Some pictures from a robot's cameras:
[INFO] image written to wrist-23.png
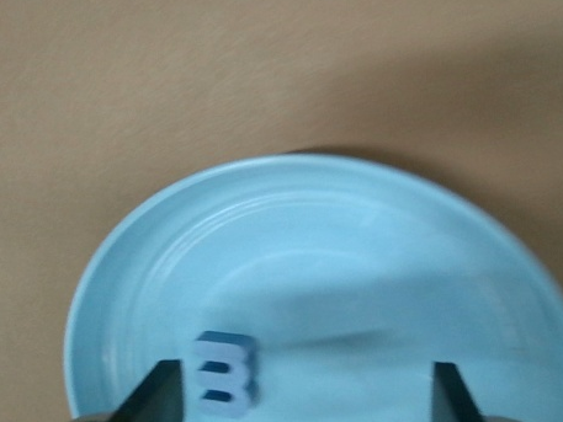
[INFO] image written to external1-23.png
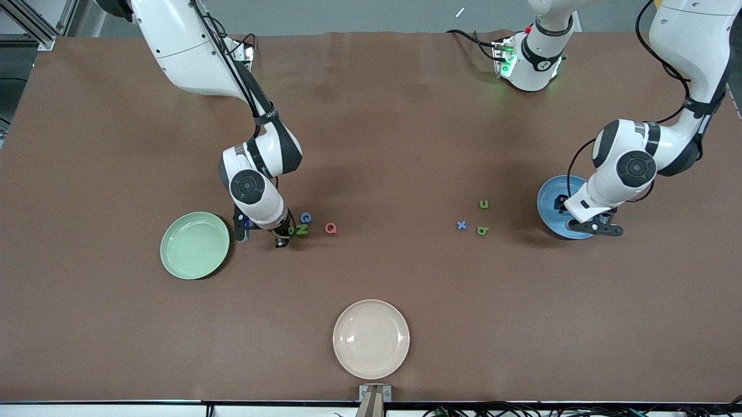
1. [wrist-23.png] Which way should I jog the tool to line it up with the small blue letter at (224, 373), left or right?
Left.
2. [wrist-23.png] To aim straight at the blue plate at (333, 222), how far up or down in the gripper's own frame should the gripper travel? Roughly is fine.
58 millimeters up.
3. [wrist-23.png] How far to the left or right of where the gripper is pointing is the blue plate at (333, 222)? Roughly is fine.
9 millimeters to the right.
